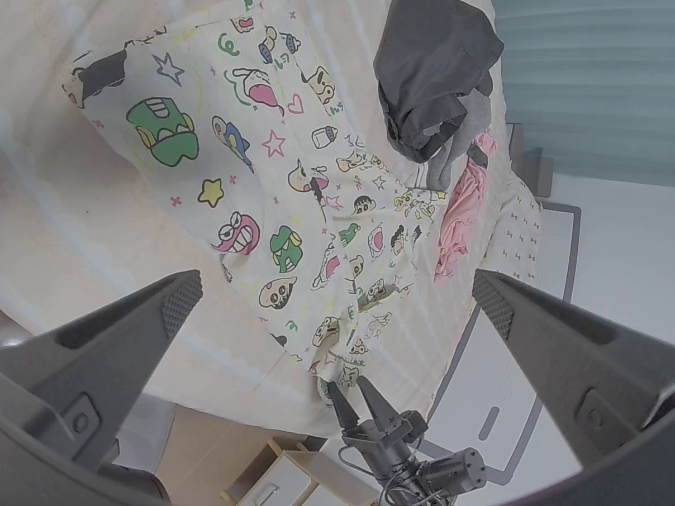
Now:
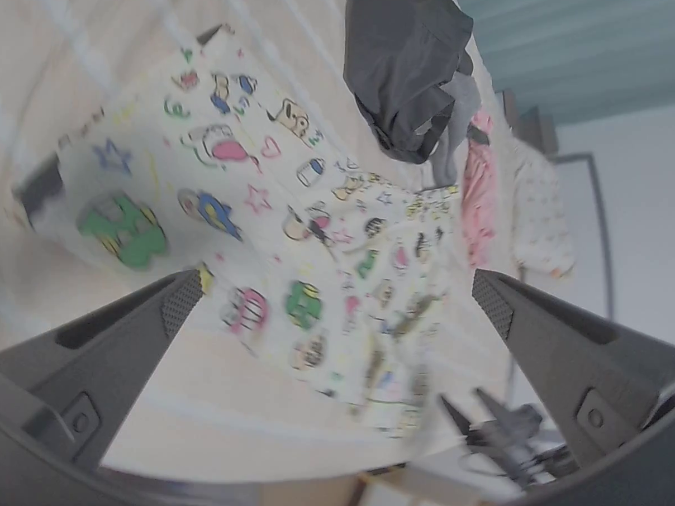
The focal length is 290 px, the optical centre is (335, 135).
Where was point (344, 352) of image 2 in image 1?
[306, 305]
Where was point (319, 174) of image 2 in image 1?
[330, 141]
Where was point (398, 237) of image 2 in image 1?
[380, 221]
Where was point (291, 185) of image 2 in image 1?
[305, 142]
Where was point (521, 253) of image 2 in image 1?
hidden
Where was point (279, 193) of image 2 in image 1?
[293, 145]
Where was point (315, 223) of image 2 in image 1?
[316, 182]
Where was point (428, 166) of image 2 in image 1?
[425, 167]
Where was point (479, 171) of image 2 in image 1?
[469, 188]
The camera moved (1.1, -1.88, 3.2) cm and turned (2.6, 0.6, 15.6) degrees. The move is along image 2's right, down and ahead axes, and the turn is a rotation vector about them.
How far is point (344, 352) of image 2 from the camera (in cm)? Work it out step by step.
In image 1: (306, 305)
Lens distortion: too large to triangulate
Depth ≈ 27.7 cm
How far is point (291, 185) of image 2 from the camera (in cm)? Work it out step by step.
In image 1: (305, 142)
Lens distortion: small
Corrected for the turn = (305, 142) rotated by (-2.6, -0.6, -15.6) degrees = (307, 163)
Shift in y = 163 - 185 = -22 px
Pixels from centre = 163 - 135 = 28 px
Depth = (focal length × move down - pixels from centre × move ahead) / shift = (290 × (-1.88) - 28 × 3.2) / (-22) = (-545.2 - 89.6) / (-22) = -634.8 / (-22) = 28.9 cm
